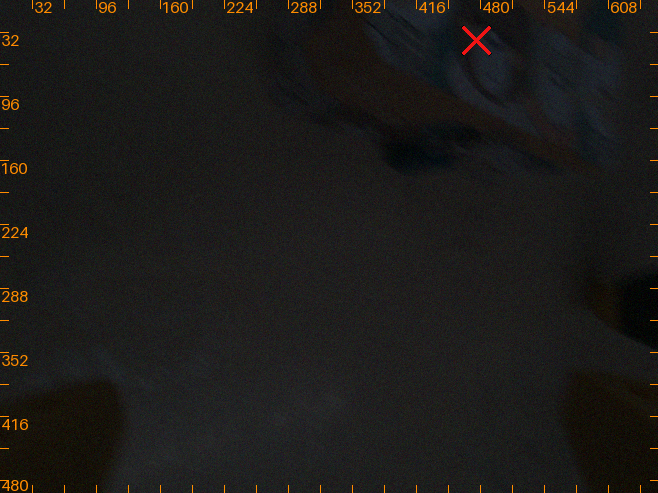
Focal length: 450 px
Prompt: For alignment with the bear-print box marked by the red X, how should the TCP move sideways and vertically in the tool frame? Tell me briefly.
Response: Correction is 51 mm right and 63 mm up.

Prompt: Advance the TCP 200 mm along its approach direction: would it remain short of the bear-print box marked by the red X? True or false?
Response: False

